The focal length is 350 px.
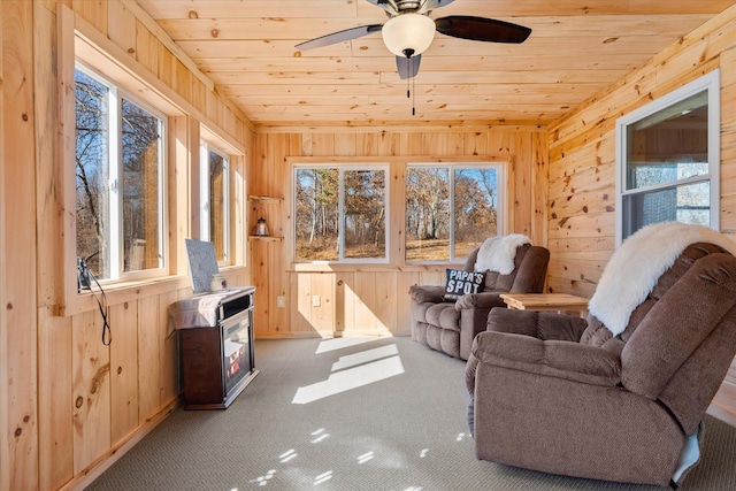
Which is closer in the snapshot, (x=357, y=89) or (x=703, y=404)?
(x=703, y=404)

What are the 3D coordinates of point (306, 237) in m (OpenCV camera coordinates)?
(-0.74, -0.10, 4.24)

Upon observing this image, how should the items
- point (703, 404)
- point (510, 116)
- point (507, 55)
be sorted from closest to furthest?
point (703, 404)
point (507, 55)
point (510, 116)

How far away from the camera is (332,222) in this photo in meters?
4.24

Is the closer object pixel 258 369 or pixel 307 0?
pixel 307 0

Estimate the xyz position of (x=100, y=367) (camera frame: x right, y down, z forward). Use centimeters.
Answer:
(-131, 60, 172)

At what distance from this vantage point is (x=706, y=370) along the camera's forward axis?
4.56 feet

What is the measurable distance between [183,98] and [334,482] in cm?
261

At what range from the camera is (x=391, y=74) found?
289 cm

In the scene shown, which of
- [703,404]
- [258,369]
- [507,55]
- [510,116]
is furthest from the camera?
[510,116]

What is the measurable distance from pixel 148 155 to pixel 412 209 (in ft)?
8.97

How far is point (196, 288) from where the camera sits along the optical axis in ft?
8.16

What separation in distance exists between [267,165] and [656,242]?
3666 millimetres

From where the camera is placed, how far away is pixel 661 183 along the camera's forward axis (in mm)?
2691

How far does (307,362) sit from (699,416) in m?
2.63

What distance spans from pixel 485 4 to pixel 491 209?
8.42 feet

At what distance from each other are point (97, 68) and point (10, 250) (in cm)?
113

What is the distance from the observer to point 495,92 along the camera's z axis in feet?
10.7

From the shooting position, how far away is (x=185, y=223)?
258 cm

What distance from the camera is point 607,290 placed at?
1.82m

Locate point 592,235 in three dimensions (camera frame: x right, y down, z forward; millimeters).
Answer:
(2195, -101, 3449)

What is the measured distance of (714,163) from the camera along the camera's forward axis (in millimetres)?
2221

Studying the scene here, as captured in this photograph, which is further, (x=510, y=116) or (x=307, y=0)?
(x=510, y=116)
